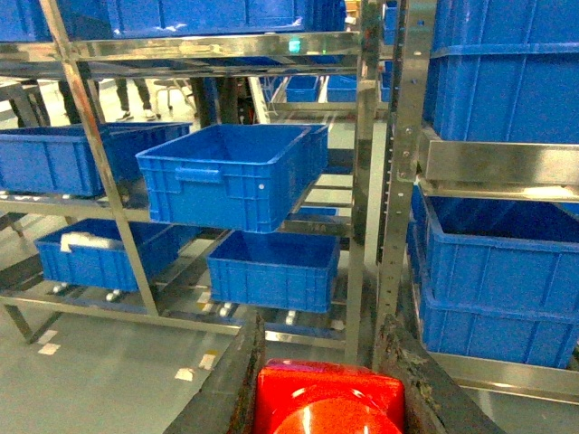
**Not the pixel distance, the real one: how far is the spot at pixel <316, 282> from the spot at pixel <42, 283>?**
1225 mm

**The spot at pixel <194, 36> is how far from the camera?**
720 mm

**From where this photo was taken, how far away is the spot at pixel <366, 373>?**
81 mm

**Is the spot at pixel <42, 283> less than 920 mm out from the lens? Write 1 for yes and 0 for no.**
0

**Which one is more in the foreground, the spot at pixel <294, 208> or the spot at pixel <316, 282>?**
The spot at pixel <294, 208>

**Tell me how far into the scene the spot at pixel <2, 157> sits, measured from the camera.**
1054 mm

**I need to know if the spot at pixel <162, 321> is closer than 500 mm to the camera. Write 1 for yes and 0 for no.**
0

